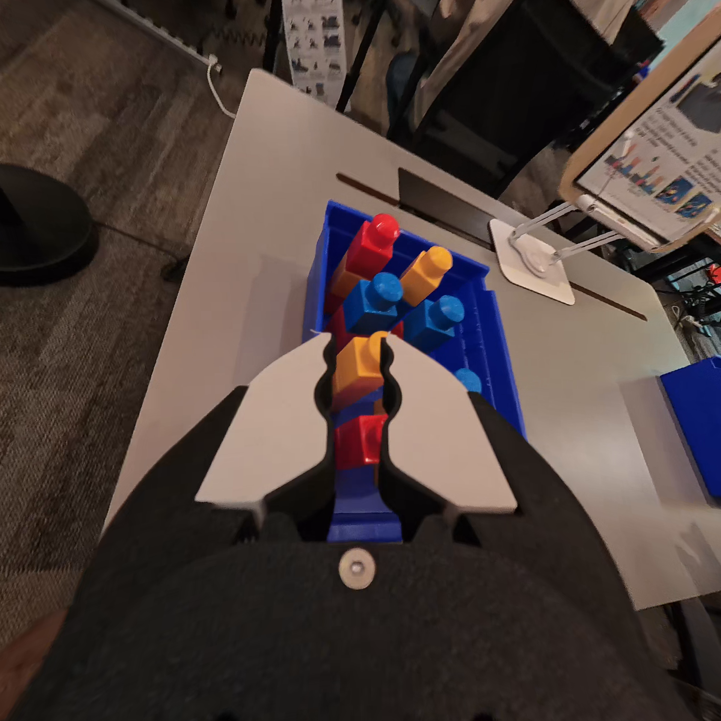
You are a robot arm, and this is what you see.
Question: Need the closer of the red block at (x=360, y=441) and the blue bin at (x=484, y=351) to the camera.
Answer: the red block

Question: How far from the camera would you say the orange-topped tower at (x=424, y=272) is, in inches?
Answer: about 11.3 inches

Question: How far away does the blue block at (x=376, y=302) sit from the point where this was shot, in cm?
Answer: about 23.9 centimeters

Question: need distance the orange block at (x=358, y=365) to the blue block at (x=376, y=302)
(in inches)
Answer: about 2.2 inches

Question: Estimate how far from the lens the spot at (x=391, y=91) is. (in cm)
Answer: about 137.4 centimeters

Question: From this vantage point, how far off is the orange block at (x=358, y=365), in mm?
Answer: about 217 millimeters

